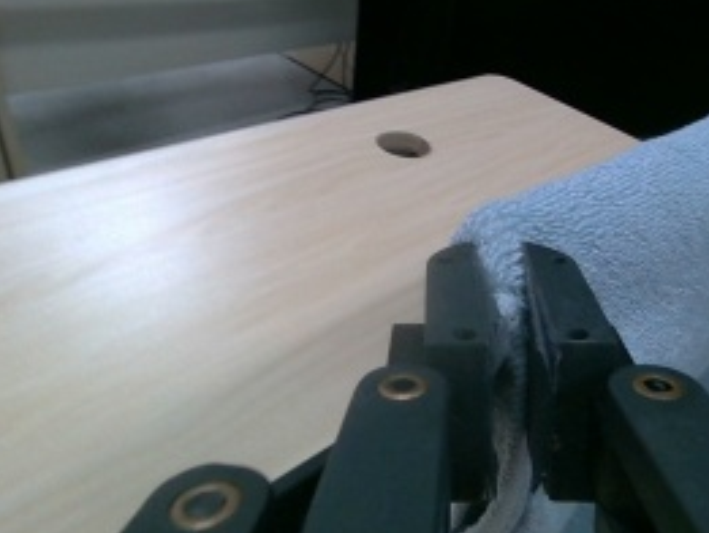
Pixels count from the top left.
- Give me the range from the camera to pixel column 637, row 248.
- 145 mm
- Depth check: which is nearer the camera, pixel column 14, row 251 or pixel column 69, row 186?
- pixel column 14, row 251
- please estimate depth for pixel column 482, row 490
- 77 mm
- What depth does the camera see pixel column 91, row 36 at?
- 1410 mm
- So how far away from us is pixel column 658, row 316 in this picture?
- 152 mm
